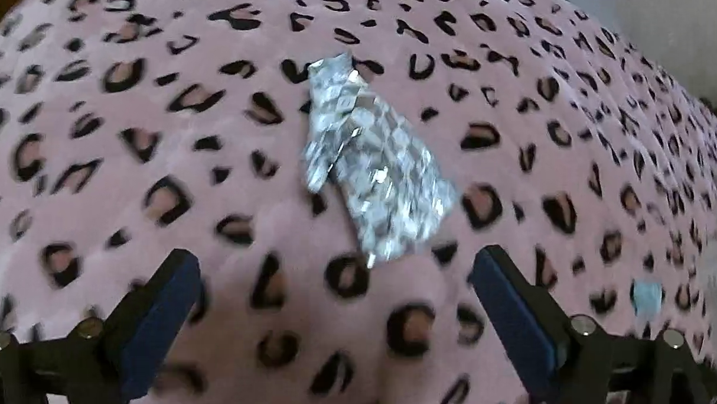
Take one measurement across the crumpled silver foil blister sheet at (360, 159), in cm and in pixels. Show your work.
Actual size ≈ 11.4 cm
Endpoints: (309, 93), (425, 243)
Apparent size = √((425 - 309)² + (243 - 93)²) = 190 px
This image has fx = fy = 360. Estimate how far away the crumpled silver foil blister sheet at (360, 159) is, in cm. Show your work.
Distance from the camera = focal length × actual size / apparent size = 360 × 11.4 / 190 = 21.6 cm
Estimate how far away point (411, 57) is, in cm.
31.0
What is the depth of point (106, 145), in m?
0.22
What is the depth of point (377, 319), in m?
0.20
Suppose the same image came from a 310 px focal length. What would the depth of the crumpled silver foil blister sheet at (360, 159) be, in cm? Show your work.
Distance from the camera = focal length × actual size / apparent size = 310 × 11.4 / 190 = 18.6 cm
